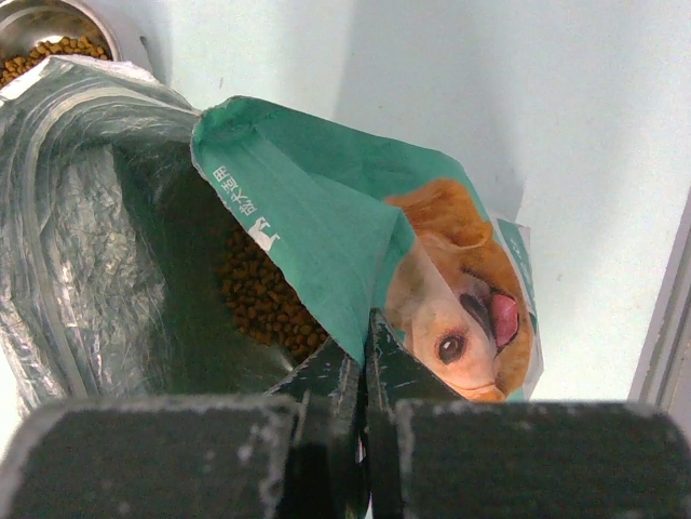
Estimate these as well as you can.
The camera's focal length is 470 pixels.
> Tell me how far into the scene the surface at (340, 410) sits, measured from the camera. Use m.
It's roughly 0.072 metres from the lens.
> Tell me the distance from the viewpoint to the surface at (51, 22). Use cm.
It's roughly 40.8 centimetres from the lens.
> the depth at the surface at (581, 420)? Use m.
0.033 metres from the camera.
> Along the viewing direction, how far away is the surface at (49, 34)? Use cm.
The camera is 41.6 centimetres from the surface at (49, 34).
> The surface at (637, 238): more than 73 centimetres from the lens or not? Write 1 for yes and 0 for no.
0
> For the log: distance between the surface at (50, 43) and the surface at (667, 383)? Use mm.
Around 694 millimetres.
